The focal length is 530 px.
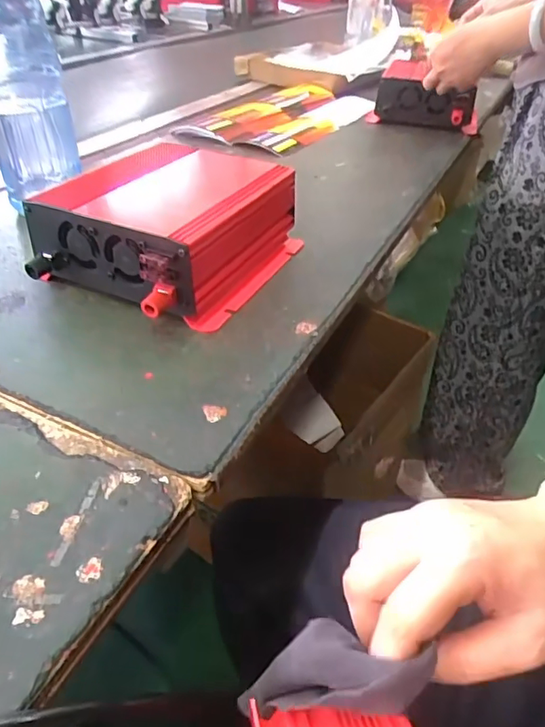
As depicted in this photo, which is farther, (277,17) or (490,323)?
(277,17)

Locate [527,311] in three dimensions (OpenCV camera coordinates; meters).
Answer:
(0.372, -0.076, 0.768)

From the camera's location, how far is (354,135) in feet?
2.399

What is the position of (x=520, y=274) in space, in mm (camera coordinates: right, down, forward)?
(346, -123, 731)

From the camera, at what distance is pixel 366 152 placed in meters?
0.679

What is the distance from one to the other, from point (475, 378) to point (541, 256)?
9.78 inches

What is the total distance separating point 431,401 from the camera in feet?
3.266

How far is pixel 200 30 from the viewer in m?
1.341

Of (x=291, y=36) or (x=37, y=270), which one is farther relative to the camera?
(x=291, y=36)

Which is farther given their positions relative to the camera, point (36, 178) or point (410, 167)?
point (410, 167)

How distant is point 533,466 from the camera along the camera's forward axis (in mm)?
1256

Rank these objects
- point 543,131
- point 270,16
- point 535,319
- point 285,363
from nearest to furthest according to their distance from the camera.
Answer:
point 285,363
point 543,131
point 535,319
point 270,16

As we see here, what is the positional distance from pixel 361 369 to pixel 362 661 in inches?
30.50

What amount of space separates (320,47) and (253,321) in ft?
3.147

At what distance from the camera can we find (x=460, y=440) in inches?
38.96

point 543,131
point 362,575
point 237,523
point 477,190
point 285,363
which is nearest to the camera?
point 362,575

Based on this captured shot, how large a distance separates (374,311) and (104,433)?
2.204 ft

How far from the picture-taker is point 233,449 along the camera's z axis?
28.8cm

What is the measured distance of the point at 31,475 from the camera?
0.868ft

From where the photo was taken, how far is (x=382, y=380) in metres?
0.984

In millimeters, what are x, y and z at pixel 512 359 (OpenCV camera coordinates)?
(376, -7, 822)

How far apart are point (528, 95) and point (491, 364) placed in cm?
38.9

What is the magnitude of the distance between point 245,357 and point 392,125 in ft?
1.894
